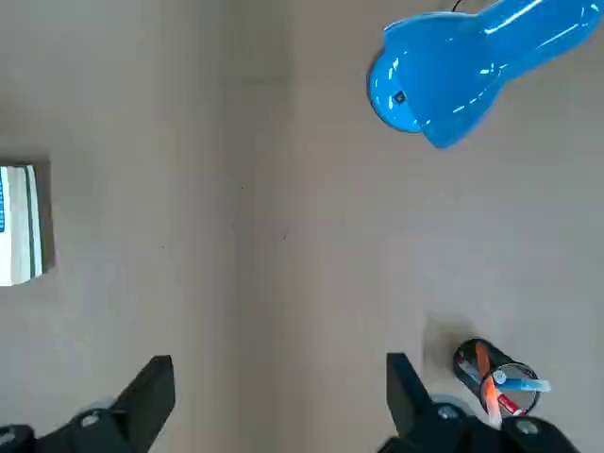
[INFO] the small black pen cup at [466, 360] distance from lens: 58 cm.
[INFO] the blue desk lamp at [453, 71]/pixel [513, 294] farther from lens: Pixel [513, 294].
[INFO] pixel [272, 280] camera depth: 58 cm.
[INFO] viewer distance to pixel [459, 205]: 59 cm.
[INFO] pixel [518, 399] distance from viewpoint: 53 cm.
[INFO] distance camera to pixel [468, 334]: 61 cm.
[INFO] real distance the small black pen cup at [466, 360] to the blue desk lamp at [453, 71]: 49 cm.
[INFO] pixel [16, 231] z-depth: 52 cm.
